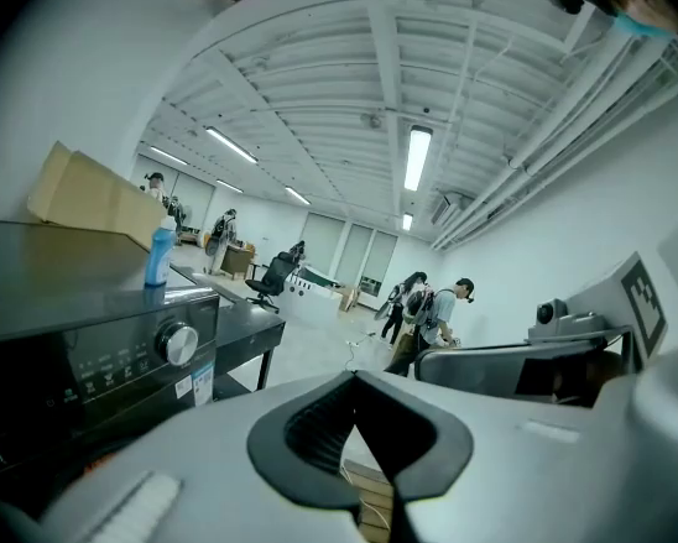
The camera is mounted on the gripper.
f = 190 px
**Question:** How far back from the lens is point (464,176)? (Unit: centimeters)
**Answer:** 205.7cm.

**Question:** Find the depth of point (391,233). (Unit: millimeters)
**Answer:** Somewhere near 4329mm.

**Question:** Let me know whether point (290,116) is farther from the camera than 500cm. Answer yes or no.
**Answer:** No.

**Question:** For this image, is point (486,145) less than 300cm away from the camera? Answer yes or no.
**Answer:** Yes.

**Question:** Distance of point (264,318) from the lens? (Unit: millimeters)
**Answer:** The camera is 917mm from point (264,318).

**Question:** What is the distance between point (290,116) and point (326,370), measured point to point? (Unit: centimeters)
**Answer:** That's roughly 331.3cm.

